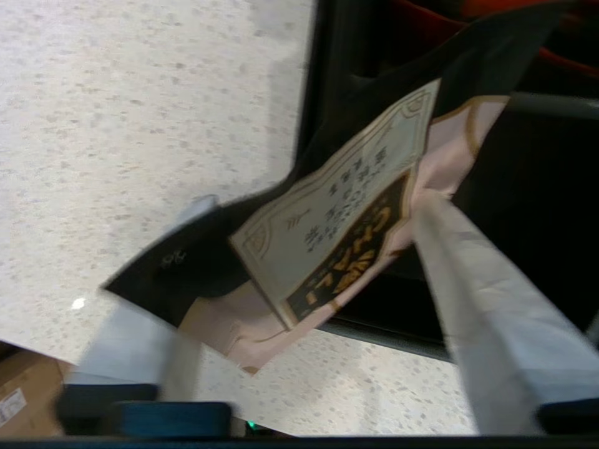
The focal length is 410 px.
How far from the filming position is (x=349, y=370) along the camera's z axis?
8.45 inches

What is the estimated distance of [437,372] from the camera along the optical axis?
20.4cm

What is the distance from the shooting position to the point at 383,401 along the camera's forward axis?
0.704 ft

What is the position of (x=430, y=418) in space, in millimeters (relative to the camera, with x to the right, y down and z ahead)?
(68, 100, 211)

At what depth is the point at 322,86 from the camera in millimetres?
170

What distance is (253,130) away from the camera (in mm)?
195

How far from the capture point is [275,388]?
0.23 m

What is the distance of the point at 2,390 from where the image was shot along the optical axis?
52.64 inches

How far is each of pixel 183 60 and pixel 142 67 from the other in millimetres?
23

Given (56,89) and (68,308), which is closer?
(56,89)

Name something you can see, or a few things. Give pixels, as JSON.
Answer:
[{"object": "pink tea sachet", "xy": [317, 249]}]

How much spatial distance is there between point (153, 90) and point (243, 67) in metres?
0.05

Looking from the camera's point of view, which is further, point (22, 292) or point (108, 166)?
point (22, 292)

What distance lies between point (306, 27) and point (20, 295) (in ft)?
0.80

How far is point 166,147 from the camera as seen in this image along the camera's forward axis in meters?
0.21

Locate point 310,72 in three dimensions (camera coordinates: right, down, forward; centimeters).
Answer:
(0.4, -6.3, 17.0)

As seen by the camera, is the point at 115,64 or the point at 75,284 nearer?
the point at 115,64

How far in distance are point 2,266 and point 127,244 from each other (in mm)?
103
